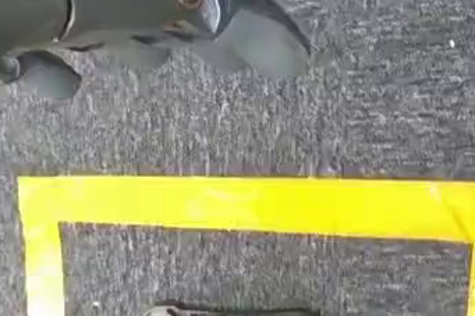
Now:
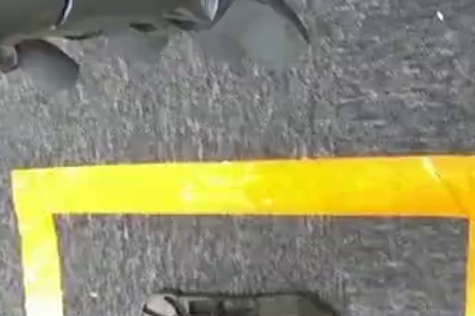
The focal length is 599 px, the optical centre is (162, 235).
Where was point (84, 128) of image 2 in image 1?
[91, 138]
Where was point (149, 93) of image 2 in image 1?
[158, 107]
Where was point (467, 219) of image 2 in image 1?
[470, 244]
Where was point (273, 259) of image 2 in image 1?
[276, 276]
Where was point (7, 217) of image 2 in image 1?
[12, 223]
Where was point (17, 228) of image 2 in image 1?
[22, 235]
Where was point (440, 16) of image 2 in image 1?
[452, 43]
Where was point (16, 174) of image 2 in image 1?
[22, 181]
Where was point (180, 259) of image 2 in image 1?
[183, 272]
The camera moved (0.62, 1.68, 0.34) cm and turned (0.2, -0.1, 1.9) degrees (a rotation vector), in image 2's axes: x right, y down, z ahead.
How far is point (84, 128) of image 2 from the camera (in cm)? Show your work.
Match in image 1: (91, 138)
Lens distortion: small
Corrected for the turn = (91, 138) rotated by (-0.2, 0.1, -1.9) degrees = (89, 143)
Parallax in y = 143 - 128 = 15 px
Pixels from centre = 143 - 235 = -92 px
Depth = (focal length * move down - pixels from centre * move ahead) / parallax = (599 * 1.68 - (-92) * 0.34) / 15 = (1006.32 - (-31.28)) / 15 = 1037.6 / 15 = 69.2 cm
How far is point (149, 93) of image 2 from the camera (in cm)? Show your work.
Match in image 1: (158, 107)
Lens distortion: small
Corrected for the turn = (158, 107) rotated by (-0.2, 0.1, -1.9) degrees = (155, 109)
Parallax in y = 109 - 93 = 16 px
Pixels from centre = 109 - 235 = -126 px
Depth = (focal length * move down - pixels from centre * move ahead) / parallax = (599 * 1.68 - (-126) * 0.34) / 16 = (1006.32 - (-42.84)) / 16 = 1049.16 / 16 = 65.6 cm
